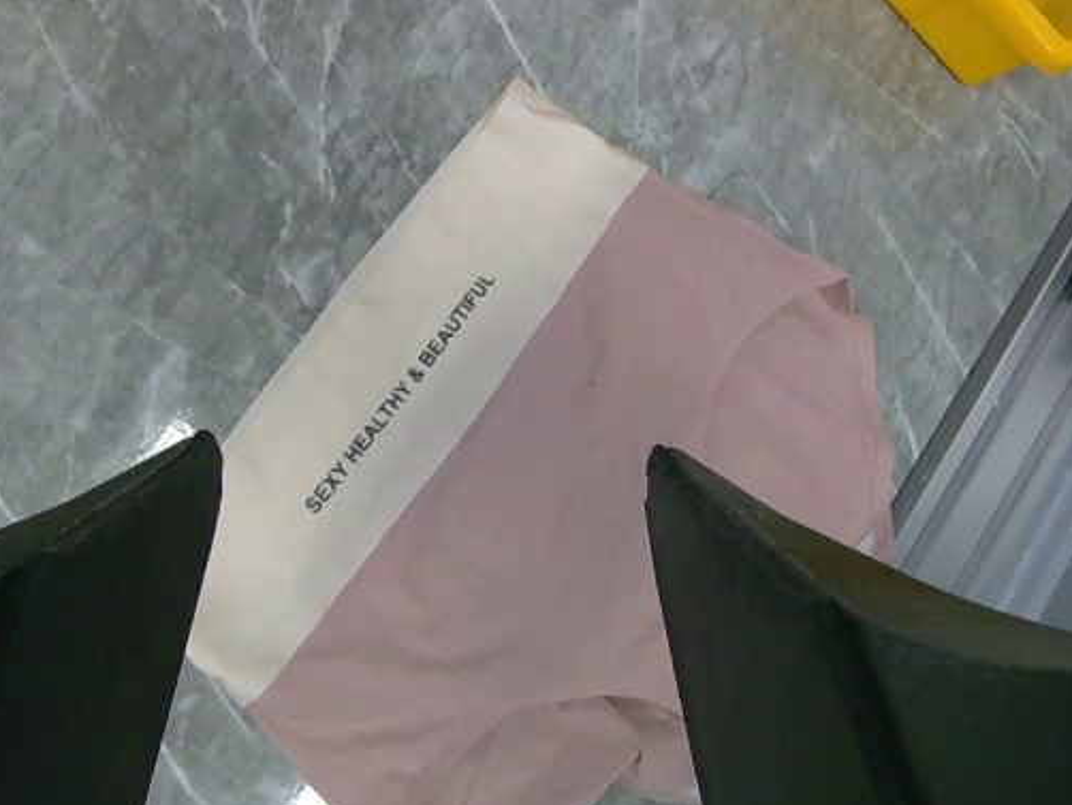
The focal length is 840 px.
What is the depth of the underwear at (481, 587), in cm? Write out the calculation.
Actual size: about 31.3 cm
Opposite edges: (318, 790), (767, 233)
Size in pixels = sqrt((767 - 318)^2 + (790 - 233)^2) = 715 px
Distance from the camera = focal length * actual size / size in pixels = 840 * 31.3 / 715 = 36.8 cm
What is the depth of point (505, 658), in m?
0.363
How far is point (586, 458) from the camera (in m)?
0.377
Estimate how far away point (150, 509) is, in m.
0.117
